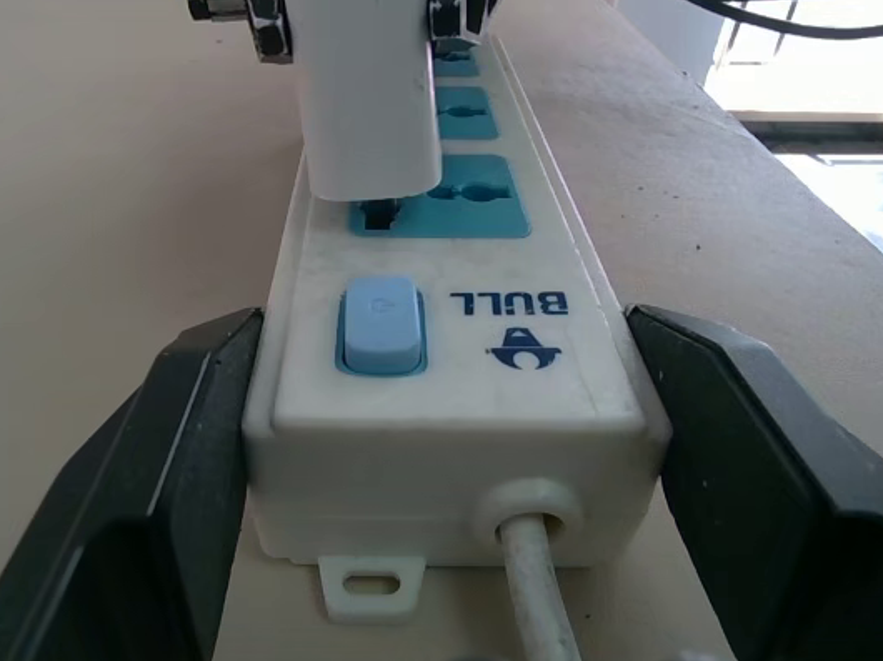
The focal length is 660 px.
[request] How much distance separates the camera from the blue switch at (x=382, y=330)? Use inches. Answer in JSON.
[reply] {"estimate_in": 3.7}
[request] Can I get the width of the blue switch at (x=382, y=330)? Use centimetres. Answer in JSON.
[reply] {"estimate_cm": 1.2}
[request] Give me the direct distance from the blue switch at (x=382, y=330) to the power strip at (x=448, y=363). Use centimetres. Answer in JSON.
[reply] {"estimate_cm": 1.0}
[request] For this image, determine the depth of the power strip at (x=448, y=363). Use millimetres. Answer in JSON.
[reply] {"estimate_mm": 92}
